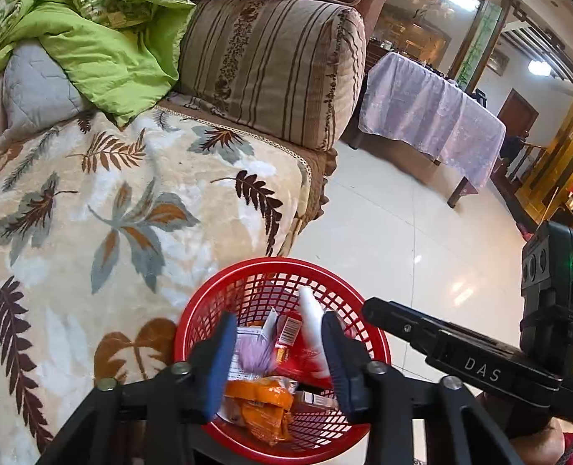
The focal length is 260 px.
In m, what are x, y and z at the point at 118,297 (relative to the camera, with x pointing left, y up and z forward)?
(0.161, -0.059, 0.201)

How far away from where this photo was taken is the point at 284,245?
1.614 feet

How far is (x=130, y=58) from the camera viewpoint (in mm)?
448

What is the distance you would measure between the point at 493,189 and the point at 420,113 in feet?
6.58

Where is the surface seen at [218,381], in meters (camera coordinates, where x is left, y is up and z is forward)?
(0.023, -0.050, 0.075)

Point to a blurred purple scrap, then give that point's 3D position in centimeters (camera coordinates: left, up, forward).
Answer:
(254, 356), at (3.5, -13.5, 25.5)

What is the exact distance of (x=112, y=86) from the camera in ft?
1.38

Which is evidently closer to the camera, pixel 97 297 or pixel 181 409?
pixel 181 409

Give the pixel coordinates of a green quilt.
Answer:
(93, 54)

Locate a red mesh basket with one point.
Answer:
(281, 442)

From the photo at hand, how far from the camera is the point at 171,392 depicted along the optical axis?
6.0 centimetres

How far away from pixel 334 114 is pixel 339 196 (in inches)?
31.36

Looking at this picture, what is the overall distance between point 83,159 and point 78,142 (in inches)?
3.12

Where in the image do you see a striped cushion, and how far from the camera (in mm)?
[273, 66], 444 mm

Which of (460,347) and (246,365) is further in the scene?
(246,365)

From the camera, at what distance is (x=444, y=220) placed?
143.5 centimetres

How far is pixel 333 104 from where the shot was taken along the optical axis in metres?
0.44

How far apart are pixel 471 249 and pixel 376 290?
3.120 ft

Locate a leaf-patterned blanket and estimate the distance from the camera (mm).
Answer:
(114, 225), 252 mm

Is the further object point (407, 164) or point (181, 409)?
point (407, 164)

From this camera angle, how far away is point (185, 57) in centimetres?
51.5

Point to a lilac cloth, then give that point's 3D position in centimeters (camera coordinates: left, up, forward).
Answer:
(431, 108), at (-93.2, 81.5, 132.2)

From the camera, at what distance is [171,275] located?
239mm
